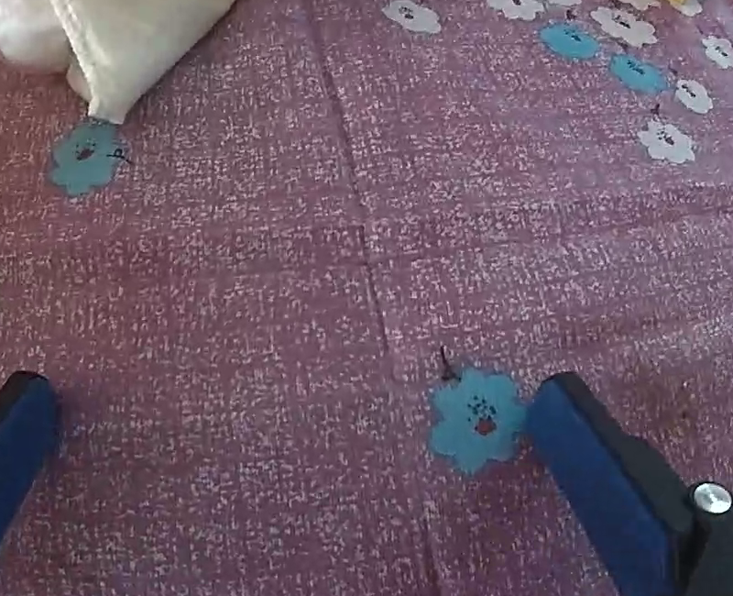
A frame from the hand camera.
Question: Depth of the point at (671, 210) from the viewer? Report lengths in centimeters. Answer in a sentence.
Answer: From the lens, the point at (671, 210) is about 14 cm away.

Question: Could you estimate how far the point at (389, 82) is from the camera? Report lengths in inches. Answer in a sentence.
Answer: The camera sees the point at (389, 82) at a depth of 6 in.

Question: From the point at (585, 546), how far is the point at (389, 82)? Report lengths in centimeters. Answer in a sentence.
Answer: distance from the point at (585, 546) to the point at (389, 82) is roughly 13 cm

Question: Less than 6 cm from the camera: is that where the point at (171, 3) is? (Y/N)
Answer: N

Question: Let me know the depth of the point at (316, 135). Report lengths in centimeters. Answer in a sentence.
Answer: The point at (316, 135) lies at roughly 14 cm from the camera.

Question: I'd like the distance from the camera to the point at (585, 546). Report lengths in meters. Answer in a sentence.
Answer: Looking through the camera, the point at (585, 546) is about 0.11 m away.

